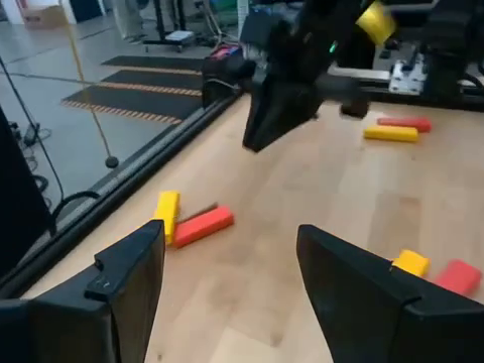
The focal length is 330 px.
Is the yellow block at pixel 410,261 right of the gripper or left of it?
[1] right
[2] left
1
Gripper-frame vertical error to the yellow block at pixel 410,261?
[1] down by 4.7 inches
[2] up by 4.7 inches
1
From fingertips to the red block at pixel 216,220, what's the distance?
[1] 16.3 inches
[2] 10.8 inches
[3] 24.8 inches
[4] 37.6 inches
2
Tell me the distance from the viewpoint to the yellow block at pixel 410,261.
[1] 4.3 inches
[2] 7.2 inches
[3] 12.1 inches
[4] 20.3 inches
3
